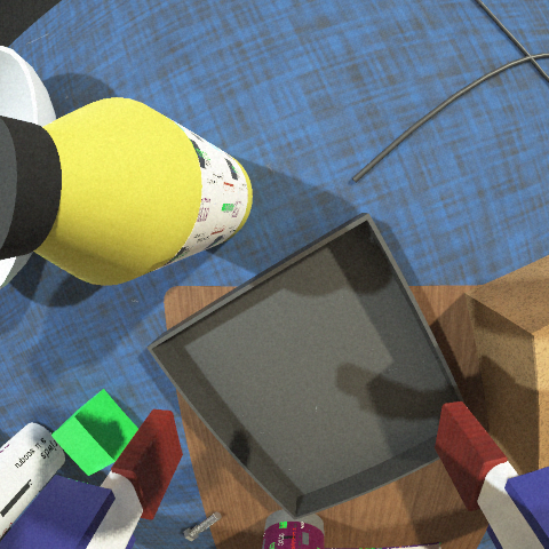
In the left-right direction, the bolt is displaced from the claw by 3.6in to the left.
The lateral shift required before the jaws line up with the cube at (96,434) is 5.8in to the left.
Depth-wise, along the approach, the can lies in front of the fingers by 1.6in.
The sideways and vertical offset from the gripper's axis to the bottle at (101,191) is 1.9in to the left and 3.0in up.
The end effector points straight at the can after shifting 9.4in to the left and 4.9in down.
